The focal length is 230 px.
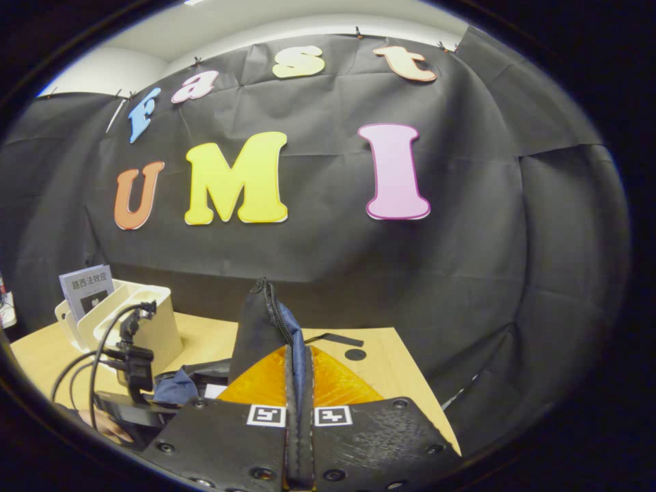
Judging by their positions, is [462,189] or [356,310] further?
[356,310]

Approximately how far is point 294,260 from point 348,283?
0.16 metres

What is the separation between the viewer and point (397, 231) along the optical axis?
0.55 m

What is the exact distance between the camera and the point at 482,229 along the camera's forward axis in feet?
1.70

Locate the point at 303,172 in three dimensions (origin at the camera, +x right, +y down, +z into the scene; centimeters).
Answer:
(-6.1, -22.6, 57.6)

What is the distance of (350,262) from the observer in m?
0.58

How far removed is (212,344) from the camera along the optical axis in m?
0.51

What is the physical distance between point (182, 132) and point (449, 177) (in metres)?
0.90

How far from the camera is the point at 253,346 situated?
150 millimetres

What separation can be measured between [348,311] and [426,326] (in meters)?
0.25

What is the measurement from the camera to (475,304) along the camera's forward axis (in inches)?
21.55

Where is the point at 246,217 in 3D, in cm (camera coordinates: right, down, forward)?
(-22.9, -9.6, 60.7)

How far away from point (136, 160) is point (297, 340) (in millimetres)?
1056

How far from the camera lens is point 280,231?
594 mm

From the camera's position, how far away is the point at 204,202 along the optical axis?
2.036ft

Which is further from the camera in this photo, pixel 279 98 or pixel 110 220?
pixel 110 220

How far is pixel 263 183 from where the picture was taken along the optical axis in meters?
0.59

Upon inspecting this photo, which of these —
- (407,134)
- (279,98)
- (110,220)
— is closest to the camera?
(407,134)

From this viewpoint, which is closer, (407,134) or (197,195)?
(407,134)

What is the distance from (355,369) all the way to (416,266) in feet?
1.10

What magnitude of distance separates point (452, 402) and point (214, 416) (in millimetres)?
1045

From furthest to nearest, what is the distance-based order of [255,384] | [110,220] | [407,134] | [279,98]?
[110,220] > [279,98] > [407,134] > [255,384]

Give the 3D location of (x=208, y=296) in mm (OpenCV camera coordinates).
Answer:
(-386, 183, 640)
